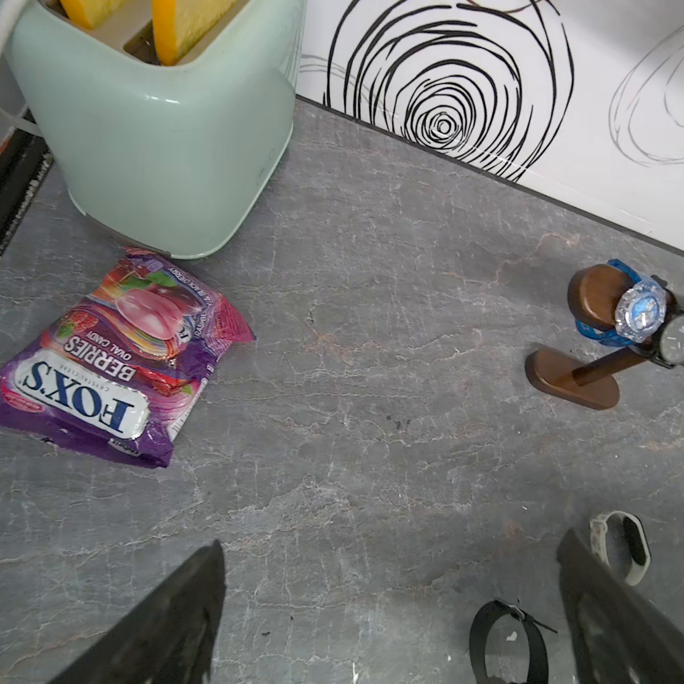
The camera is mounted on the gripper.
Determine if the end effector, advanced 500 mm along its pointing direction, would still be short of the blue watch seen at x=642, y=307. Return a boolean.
False
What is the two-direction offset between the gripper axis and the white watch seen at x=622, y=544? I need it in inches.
Right: 10.0 in / down: 11.0 in.
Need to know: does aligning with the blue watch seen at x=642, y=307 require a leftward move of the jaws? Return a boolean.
False
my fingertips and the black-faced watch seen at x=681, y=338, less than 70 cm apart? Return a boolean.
True
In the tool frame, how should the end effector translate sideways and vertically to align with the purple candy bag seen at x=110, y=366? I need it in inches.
Left: 7.6 in / down: 1.7 in.
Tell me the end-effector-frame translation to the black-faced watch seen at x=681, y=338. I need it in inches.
Right: 9.6 in / down: 2.0 in / forward: 8.8 in.
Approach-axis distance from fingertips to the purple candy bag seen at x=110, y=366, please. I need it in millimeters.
169 mm.
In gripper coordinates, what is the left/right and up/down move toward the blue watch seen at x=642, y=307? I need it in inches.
Right: 7.8 in / down: 0.9 in.
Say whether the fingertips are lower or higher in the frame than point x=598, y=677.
Higher.
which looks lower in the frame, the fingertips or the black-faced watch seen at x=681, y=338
The fingertips.
